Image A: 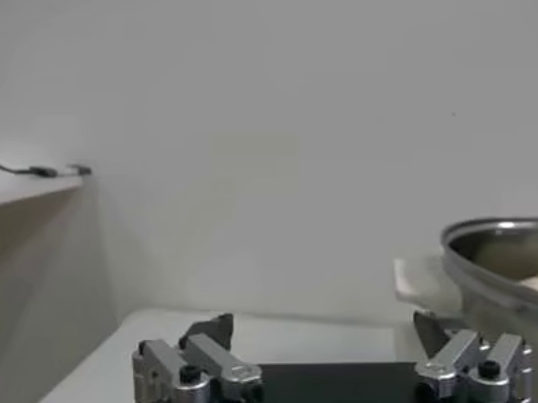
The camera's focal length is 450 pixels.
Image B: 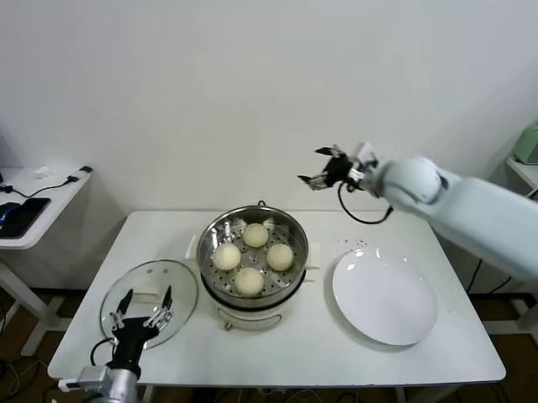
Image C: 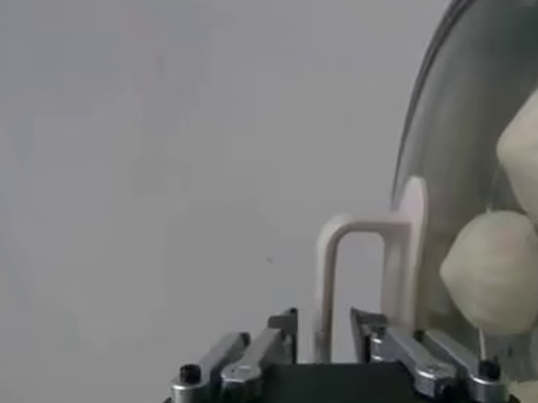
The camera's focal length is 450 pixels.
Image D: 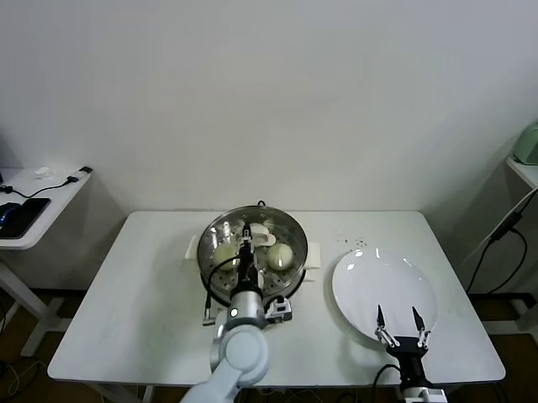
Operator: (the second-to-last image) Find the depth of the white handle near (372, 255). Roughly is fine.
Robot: 542 millimetres
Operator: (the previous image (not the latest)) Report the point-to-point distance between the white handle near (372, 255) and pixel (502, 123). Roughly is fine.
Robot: 302 millimetres
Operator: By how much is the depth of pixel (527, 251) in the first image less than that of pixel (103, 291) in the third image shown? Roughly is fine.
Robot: 161 millimetres
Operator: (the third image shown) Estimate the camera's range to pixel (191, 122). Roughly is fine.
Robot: 538 millimetres
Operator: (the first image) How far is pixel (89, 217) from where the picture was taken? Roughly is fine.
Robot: 734 millimetres
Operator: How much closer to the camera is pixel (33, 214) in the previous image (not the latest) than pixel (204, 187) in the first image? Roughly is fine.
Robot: 122 millimetres
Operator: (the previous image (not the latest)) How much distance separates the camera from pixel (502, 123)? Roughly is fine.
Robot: 262 millimetres
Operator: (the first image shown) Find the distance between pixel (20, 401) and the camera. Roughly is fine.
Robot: 808 millimetres
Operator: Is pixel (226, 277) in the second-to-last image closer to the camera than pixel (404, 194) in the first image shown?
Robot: Yes
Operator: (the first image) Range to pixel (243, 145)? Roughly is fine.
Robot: 677 millimetres
